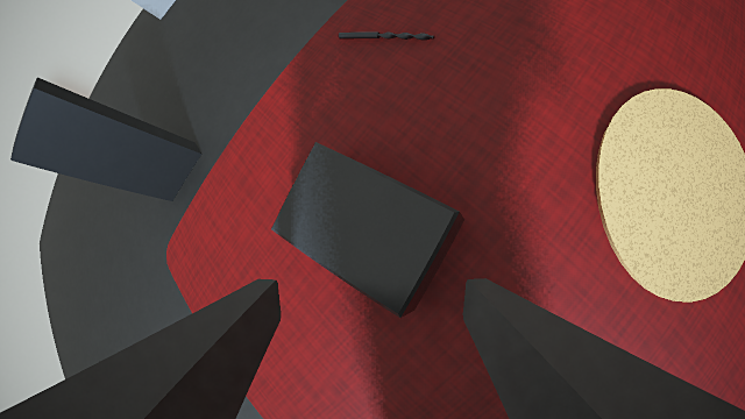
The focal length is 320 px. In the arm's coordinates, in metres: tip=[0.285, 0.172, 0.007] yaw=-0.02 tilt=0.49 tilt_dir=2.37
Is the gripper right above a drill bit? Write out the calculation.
Drill bit: at (384, 35)
Where the gripper would land: (375, 300)
Gap right in the image ≈ -0.002 m
Gap up in the image ≈ 0.125 m
Image right, in the arm's axes = (cos(yaw), sin(yaw)) = (cos(-0.02), sin(-0.02)) = (1.000, -0.020)
Image up, in the arm's axes = (-sin(yaw), cos(yaw)) = (0.020, 1.000)
Move = gap right × image right + gap up × image up = -0.002 × (1.000, -0.020) + 0.125 × (0.020, 1.000) = (0.001, 0.125) m
Target = tip + move = (0.285, 0.172) + (0.001, 0.125) = (0.286, 0.297) m
Length of the move = √(0.001² + 0.125²) = 0.125 m
Lined up (within 0.02 m)? 0.125 ≥ 0.02, so no
